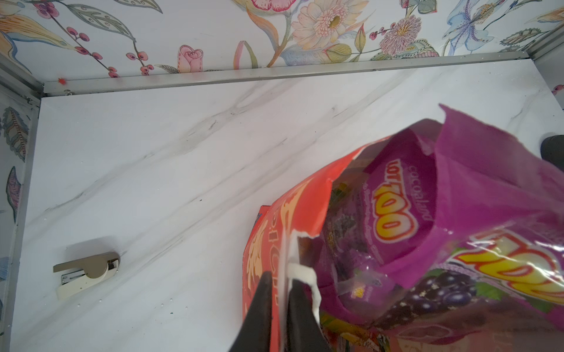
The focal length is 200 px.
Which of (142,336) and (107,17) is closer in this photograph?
(142,336)

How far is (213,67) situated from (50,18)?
0.22 metres

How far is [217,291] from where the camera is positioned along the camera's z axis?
11.16 inches

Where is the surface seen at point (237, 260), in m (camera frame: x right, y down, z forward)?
(-0.063, 0.126, 0.297)

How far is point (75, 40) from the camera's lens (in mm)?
301

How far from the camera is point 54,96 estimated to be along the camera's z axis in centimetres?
33.0

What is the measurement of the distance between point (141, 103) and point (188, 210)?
198 millimetres

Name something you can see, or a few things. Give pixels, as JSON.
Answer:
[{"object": "paper bag", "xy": [293, 194]}]

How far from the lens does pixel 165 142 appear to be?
0.33m

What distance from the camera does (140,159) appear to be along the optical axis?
31.9 centimetres

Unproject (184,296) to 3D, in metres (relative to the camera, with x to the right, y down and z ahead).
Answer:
(-0.132, 0.164, 0.277)

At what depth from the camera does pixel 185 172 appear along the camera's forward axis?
1.058 ft

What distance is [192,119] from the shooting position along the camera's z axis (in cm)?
34.9

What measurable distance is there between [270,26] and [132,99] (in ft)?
0.89

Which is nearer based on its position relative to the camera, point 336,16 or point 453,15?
point 336,16

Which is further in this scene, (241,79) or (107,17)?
(241,79)

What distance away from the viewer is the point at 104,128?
325 millimetres

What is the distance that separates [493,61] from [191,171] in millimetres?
757
